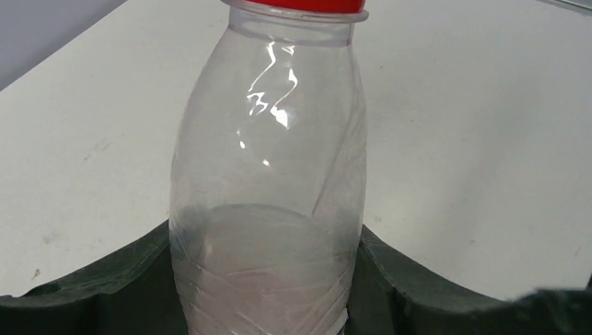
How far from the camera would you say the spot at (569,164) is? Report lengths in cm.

Looks like 41.3 centimetres.

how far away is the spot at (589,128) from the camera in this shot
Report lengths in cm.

Roughly 43.5 centimetres.

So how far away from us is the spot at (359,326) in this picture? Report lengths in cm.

10.4 centimetres.

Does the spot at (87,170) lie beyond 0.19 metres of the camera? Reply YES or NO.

YES

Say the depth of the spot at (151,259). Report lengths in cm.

9.2 centimetres from the camera.

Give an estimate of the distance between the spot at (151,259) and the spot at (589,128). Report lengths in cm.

~49.4 centimetres

